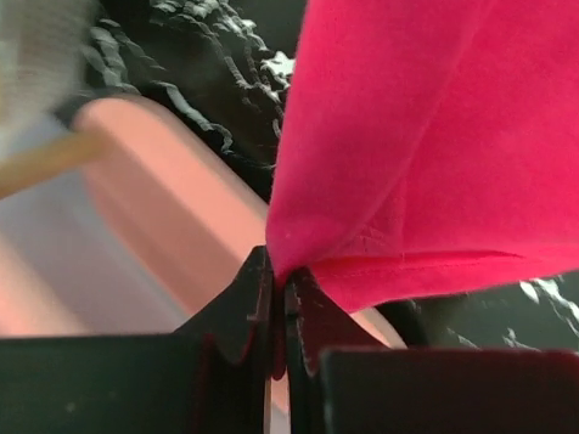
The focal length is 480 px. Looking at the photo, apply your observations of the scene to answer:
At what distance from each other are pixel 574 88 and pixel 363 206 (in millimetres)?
109

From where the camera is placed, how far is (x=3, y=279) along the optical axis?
25.5cm

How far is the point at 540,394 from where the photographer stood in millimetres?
32

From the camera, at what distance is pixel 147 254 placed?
18.50 inches

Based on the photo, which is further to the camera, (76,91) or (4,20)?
(76,91)

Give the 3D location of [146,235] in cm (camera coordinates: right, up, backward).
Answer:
(-13.8, -1.7, -45.6)

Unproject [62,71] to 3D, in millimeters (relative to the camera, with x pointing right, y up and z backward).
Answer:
(-198, 127, -405)

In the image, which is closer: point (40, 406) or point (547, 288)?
point (40, 406)

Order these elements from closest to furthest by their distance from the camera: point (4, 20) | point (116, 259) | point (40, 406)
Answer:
point (40, 406), point (4, 20), point (116, 259)

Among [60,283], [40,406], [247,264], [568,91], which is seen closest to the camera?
[40,406]

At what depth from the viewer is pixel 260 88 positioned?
0.338m

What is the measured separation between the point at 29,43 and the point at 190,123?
0.129 meters

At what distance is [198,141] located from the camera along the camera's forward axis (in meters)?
0.377

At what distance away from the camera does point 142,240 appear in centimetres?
46.3

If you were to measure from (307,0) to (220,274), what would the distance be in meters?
0.236

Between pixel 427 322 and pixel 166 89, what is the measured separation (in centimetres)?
27.9

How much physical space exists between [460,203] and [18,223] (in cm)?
43.2

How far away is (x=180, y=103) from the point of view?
389mm

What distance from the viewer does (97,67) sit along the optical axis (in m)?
0.427

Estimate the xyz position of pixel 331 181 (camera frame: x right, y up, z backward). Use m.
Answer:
(0.013, 0.011, -0.148)

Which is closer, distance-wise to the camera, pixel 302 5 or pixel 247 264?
pixel 247 264

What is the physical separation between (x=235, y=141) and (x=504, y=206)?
22.6cm

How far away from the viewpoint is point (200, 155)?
369 mm
